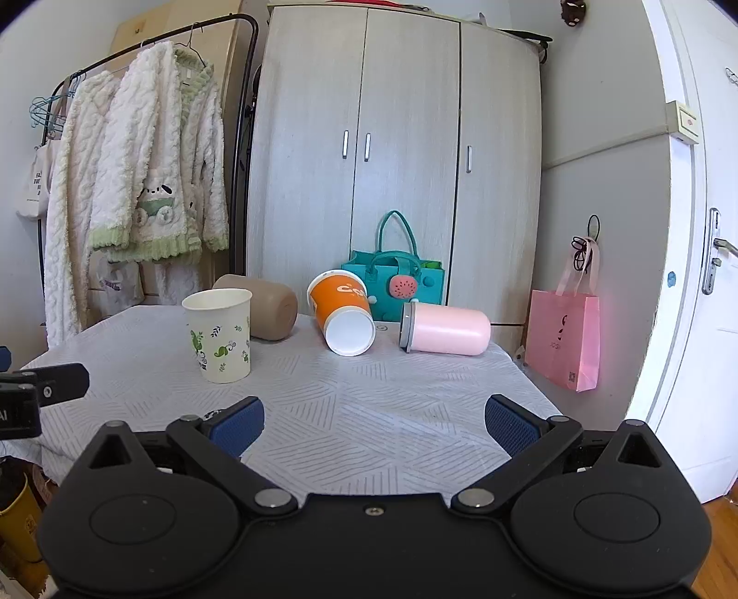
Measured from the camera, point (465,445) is 9.7 inches away.
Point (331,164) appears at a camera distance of 40.8 inches.
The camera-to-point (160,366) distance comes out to 12.6 inches.
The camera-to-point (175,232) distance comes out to 30.3 inches.
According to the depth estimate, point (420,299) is 38.4 inches from the camera.
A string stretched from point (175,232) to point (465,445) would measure 33.5 inches.
